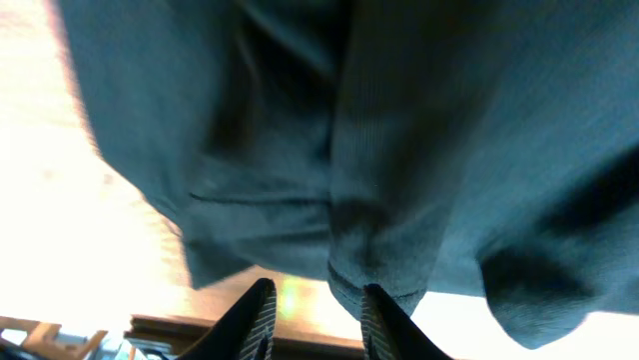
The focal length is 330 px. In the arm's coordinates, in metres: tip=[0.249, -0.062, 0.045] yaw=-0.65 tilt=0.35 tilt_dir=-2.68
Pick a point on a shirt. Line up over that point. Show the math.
Shirt: at (419, 130)
Spot straight below the gripper: (336, 195)
Error right in the picture ≈ 0.024 m
Error up in the picture ≈ 0.032 m
Picture right, in the arm's axes = (cos(yaw), sin(yaw)) = (cos(-0.65), sin(-0.65)) = (0.796, -0.605)
Picture up, in the arm's axes = (-sin(yaw), cos(yaw)) = (0.605, 0.796)
Move = error right * picture right + error up * picture up = 0.024 * (0.796, -0.605) + 0.032 * (0.605, 0.796) = (0.038, 0.011) m
Target = tip + move = (0.249, -0.062) + (0.038, 0.011) = (0.287, -0.051) m
Length of the move = sqrt(0.038^2 + 0.011^2) = 0.040 m
Already lined up (within 0.02 m)? 0.040 >= 0.02, so no
